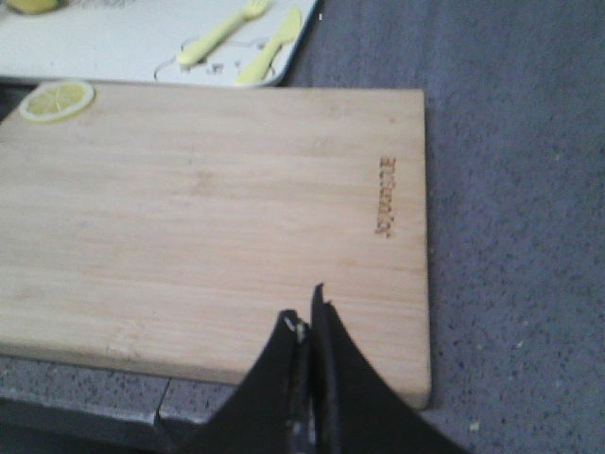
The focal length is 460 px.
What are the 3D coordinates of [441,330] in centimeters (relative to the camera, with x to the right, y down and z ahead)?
(7.2, 5.7, 23.5)

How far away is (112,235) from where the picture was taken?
0.277 meters

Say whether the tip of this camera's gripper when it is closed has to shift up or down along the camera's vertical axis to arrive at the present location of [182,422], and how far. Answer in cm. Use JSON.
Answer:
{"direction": "down", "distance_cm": 6.2}

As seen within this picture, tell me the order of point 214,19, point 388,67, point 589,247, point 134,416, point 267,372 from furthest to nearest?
point 214,19 → point 388,67 → point 589,247 → point 134,416 → point 267,372

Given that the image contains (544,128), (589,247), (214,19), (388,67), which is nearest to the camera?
(589,247)

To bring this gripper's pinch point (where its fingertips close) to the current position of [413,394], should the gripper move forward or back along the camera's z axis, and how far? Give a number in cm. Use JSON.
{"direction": "forward", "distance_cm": 8.5}

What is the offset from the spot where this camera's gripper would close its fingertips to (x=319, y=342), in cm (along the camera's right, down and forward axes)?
(0.1, -0.7, -2.3)

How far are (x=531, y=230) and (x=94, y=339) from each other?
0.248 meters

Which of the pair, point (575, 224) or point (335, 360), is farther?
point (575, 224)

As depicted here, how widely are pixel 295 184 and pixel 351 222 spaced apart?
49 mm

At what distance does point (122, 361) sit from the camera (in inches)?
8.85

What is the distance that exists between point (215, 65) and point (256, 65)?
1.79 inches

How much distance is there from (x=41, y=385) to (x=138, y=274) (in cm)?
6.9

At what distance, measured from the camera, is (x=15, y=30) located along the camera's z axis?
21.42 inches

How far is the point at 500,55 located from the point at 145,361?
0.397m

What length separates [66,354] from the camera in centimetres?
23.0

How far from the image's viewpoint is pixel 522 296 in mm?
246

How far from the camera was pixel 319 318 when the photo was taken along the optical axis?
105 millimetres

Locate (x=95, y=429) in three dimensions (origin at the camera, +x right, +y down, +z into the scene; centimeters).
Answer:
(-9.9, 10.4, 22.8)

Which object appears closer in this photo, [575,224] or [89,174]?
[575,224]

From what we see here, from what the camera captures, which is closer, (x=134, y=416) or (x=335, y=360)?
(x=335, y=360)

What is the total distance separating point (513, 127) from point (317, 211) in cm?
17.9

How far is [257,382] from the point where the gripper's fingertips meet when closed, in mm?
38

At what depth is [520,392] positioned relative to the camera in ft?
0.688

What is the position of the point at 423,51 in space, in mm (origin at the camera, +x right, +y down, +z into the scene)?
(119, -158, 449)

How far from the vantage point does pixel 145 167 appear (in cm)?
32.2

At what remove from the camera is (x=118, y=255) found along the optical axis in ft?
0.872
